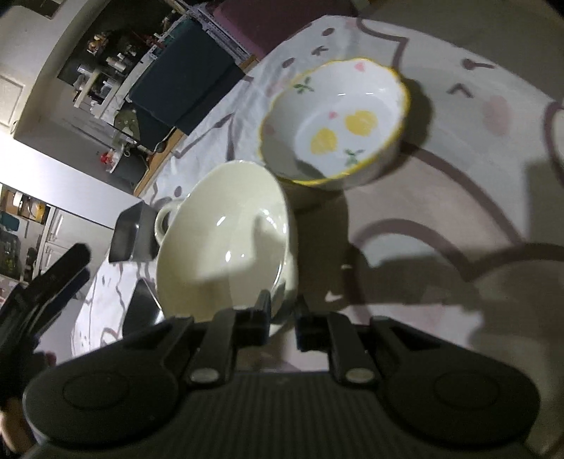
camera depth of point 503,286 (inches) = 5.0
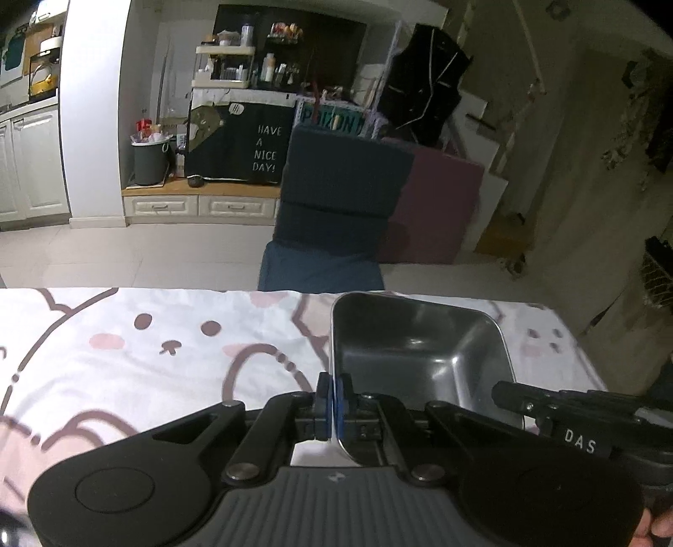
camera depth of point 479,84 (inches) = 57.3
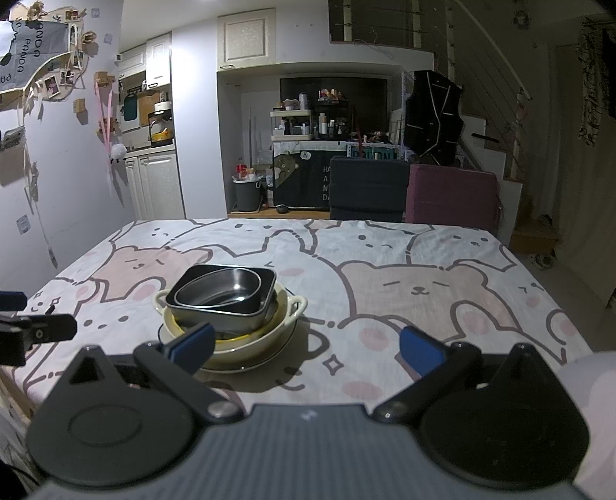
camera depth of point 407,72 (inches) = 67.5
